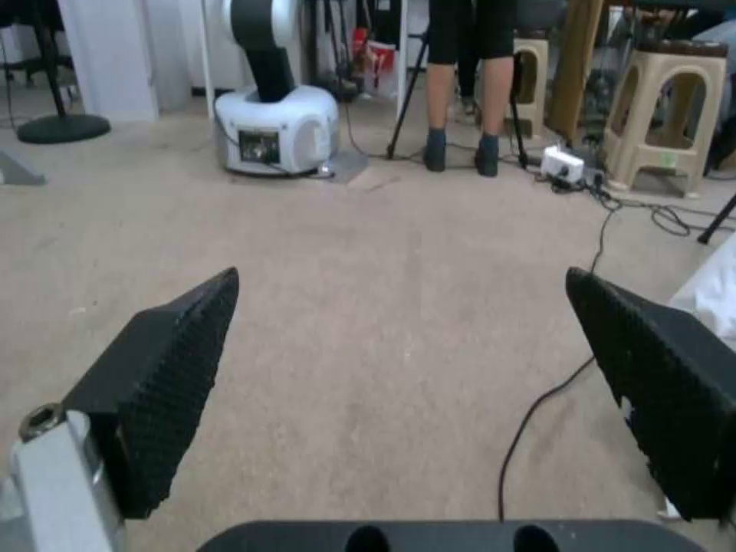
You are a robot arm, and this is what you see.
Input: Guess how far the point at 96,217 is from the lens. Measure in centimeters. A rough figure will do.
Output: 123 cm.
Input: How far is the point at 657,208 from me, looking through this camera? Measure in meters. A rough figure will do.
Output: 1.45 m.
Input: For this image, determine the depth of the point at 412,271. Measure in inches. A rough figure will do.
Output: 42 in.
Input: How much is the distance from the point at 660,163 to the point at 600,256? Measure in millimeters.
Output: 759 mm.
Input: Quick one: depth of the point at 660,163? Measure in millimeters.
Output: 1595 mm.
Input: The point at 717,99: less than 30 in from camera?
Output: No.
